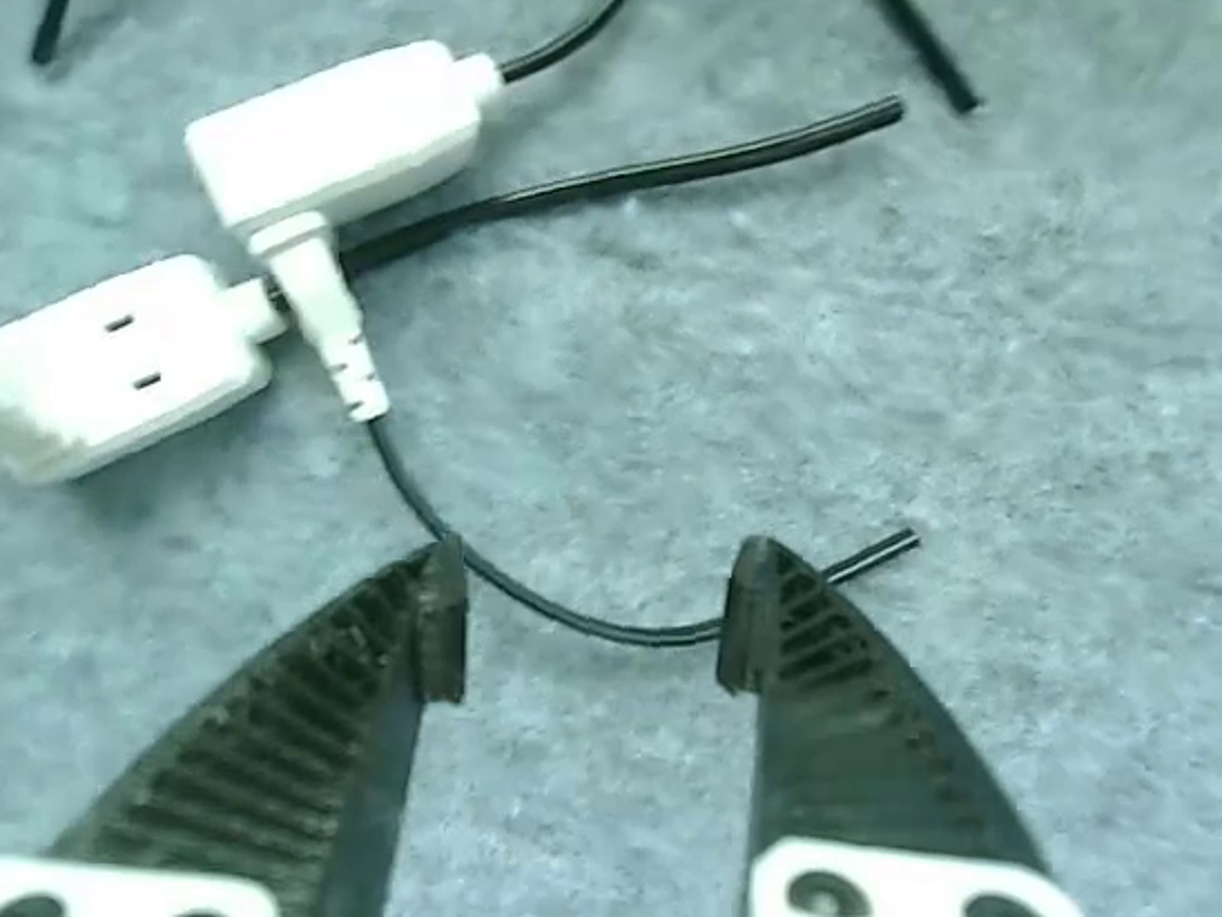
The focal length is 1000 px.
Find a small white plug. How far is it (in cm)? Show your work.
Position in the image: (346, 141)
Endpoints: (209, 195), (501, 82)
Span in pixels = √((501 - 209)² + (195 - 82)²) = 313 px
Actual span ≈ 5.5 cm
Depth = focal length · actual span / span in pixels = 1000 · 5.5 / 313 = 17.6 cm
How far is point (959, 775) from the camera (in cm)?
8.7
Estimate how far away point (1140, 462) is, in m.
0.199
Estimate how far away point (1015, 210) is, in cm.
20.0
